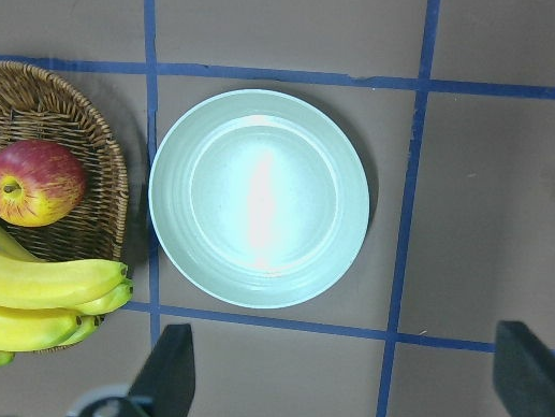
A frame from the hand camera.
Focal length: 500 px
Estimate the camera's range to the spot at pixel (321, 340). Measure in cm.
I'd say 49.2 centimeters.
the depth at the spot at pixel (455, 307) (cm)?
Maybe 45.9 centimeters.
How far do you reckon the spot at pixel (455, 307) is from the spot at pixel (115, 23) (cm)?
About 40.0 centimeters, straight-line.
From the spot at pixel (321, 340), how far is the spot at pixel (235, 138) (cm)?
I get 21.3 centimeters.
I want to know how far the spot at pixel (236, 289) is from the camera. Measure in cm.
47.6 centimeters or so.
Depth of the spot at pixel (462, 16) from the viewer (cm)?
39.6 centimeters.
